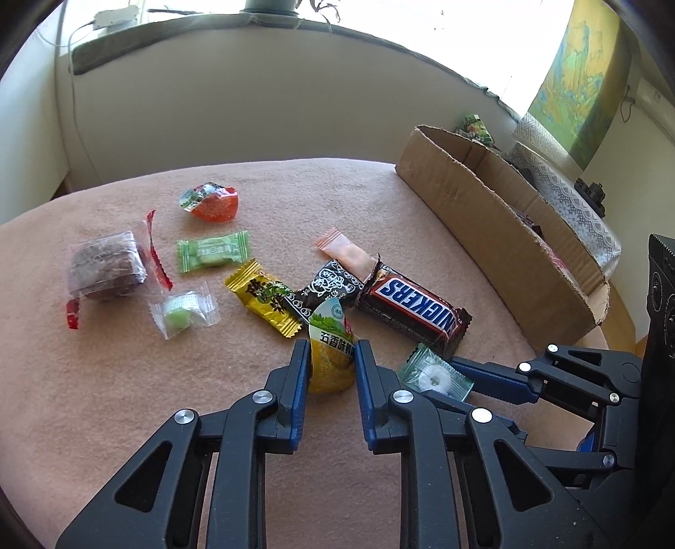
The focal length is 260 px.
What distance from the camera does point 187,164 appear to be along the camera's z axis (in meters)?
0.521

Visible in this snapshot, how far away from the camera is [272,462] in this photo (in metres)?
0.092

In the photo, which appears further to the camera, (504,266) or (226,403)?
(504,266)

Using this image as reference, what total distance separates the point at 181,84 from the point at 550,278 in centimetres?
67.0

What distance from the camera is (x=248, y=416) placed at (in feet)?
0.226

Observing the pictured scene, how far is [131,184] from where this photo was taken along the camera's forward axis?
0.173 metres

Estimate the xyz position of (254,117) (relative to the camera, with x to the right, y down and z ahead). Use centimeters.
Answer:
(-18.6, -38.4, 50.5)

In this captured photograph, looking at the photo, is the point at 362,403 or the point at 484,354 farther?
the point at 484,354

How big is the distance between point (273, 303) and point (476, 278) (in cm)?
16.8

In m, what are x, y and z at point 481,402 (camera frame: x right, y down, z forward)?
(0.091, 0.075, 0.127)

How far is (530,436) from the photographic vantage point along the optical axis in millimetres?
115

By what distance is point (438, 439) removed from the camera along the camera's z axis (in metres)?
0.058

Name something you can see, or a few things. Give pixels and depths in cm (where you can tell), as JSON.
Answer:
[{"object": "yellow snack packet", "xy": [331, 363], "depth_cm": 11.1}, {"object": "red jelly cup", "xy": [211, 203], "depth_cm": 16.0}, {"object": "black wrapper", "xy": [327, 287], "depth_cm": 14.7}, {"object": "pink sachet", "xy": [344, 249], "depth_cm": 17.6}, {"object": "mint", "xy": [435, 376], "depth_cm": 12.7}, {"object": "brown cake", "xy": [108, 266]}]

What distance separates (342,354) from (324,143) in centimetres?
67.1

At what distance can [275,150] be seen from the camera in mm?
603

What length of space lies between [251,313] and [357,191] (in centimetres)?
15.4

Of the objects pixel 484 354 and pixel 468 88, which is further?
pixel 468 88

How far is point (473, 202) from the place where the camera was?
0.617ft
